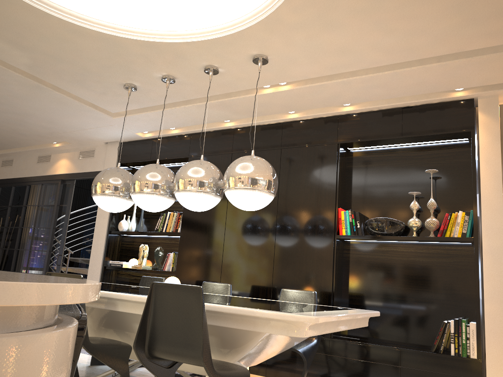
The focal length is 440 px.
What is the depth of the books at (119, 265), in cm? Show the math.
Opposite edges: (108, 263), (132, 265)
True size ≈ 30.6 cm
Size in the image = √((132 − 108)² + (265 − 263)²) = 24 px
Distance from the camera = focal length × true size / size in the image = 440 × 30.6 / 24 = 561.0 cm
